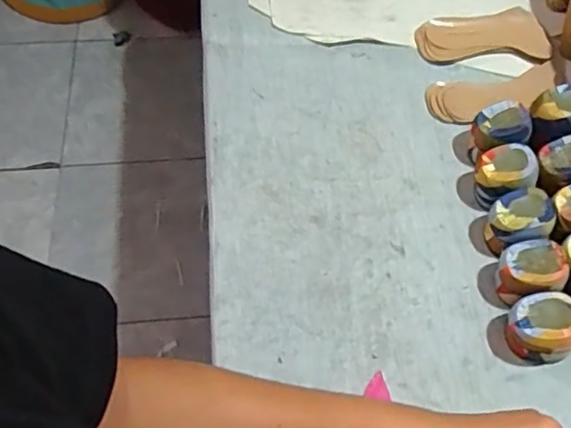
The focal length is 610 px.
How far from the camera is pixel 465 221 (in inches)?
26.19

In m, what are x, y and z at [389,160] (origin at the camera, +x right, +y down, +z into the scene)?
(0.119, -0.062, 0.690)

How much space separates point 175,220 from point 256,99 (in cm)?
76.7

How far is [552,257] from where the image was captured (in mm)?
573

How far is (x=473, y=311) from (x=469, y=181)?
6.00 inches

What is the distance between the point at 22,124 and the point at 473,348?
1.287 metres

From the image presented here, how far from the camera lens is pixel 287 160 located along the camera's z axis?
0.682 meters

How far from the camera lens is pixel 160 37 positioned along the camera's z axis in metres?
1.641

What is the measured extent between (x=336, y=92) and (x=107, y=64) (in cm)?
102.2

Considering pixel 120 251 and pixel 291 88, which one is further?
pixel 120 251

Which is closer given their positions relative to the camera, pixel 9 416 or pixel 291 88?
pixel 9 416

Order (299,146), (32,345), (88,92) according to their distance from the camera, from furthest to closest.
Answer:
(88,92), (299,146), (32,345)

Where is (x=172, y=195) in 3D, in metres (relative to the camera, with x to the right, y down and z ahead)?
(-0.269, -0.047, 1.460)

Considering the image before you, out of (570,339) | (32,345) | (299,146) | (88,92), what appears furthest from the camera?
(88,92)

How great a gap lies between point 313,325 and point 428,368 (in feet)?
0.384

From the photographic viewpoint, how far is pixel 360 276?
0.634 m

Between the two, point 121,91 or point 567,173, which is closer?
point 567,173

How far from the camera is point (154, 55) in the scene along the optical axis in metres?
1.610

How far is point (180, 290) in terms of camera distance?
133.6cm

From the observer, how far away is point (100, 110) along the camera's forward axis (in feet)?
5.012

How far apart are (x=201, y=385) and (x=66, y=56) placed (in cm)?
138.4

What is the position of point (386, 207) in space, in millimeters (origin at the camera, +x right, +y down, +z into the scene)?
(111, -8, 666)

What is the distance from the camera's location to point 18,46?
1596mm
